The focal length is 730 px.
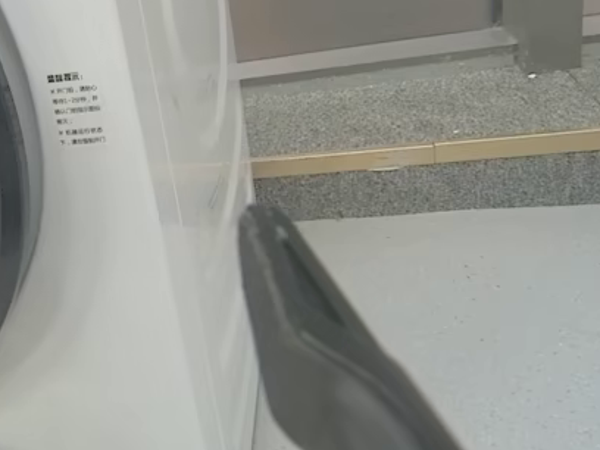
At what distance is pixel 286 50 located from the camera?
4.657 feet

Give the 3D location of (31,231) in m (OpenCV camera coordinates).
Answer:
(-0.165, 0.007, 0.433)

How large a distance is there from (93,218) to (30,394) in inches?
6.75

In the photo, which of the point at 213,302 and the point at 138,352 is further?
the point at 213,302

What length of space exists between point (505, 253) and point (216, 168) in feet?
1.859

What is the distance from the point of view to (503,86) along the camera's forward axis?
131.0 centimetres

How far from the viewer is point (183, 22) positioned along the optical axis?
0.554 m

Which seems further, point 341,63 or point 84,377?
point 341,63

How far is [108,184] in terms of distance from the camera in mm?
444

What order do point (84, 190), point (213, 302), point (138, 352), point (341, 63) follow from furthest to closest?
1. point (341, 63)
2. point (213, 302)
3. point (138, 352)
4. point (84, 190)

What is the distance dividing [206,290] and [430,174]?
2.179ft

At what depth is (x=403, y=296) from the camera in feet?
3.396

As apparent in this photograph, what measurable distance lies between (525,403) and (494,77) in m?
0.657

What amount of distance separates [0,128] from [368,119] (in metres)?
0.913

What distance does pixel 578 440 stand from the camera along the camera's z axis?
82.4 centimetres

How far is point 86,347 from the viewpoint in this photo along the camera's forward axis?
1.676 feet

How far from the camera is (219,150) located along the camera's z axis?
0.687m

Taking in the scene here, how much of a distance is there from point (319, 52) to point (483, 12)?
29.3 centimetres

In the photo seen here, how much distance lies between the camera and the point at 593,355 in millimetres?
930

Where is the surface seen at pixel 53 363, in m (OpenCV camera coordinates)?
(-0.178, 0.105, 0.520)

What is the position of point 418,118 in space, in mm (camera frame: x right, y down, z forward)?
(182, -171, 1232)

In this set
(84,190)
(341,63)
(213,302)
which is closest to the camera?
(84,190)

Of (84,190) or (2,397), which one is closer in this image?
(84,190)
